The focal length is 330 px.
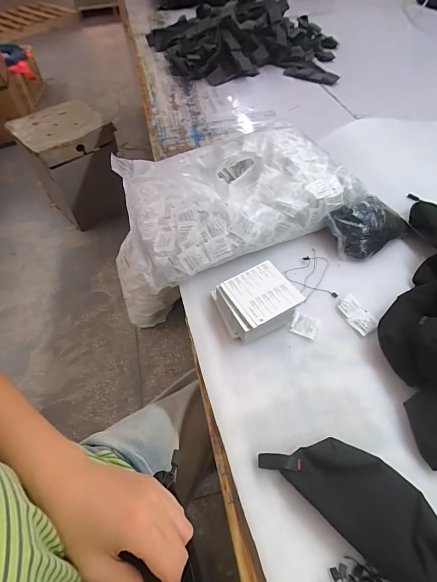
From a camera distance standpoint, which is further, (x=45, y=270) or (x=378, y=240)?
(x=45, y=270)

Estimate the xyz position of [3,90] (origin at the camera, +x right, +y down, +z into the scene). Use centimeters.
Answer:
(-145.0, -135.3, 222.0)

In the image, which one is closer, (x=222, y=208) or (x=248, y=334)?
(x=248, y=334)

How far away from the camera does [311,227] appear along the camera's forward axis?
0.634 m

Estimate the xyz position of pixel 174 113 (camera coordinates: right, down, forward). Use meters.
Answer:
(-0.138, -0.560, 1.040)

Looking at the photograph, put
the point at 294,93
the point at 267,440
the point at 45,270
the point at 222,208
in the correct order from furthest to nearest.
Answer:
the point at 45,270 → the point at 294,93 → the point at 222,208 → the point at 267,440

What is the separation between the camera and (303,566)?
355mm

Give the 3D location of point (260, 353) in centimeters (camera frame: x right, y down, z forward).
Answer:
(6.5, 9.8, 51.5)

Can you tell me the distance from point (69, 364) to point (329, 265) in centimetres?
119.2

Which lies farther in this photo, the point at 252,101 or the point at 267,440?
the point at 252,101

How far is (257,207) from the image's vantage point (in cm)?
59.9

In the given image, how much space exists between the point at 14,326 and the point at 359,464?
158.4 centimetres

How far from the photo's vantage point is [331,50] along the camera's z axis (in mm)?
1329

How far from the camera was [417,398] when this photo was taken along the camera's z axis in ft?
1.435

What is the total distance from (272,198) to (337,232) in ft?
0.453

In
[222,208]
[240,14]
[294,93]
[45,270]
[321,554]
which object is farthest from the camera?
[45,270]

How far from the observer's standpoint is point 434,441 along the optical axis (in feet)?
1.343

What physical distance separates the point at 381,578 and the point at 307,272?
43.0 cm

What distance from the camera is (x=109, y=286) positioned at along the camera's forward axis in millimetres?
1643

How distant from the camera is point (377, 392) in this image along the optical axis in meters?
0.469

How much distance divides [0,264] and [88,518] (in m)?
1.868

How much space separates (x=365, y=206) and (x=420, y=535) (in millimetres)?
491

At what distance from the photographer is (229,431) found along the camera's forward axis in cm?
44.4
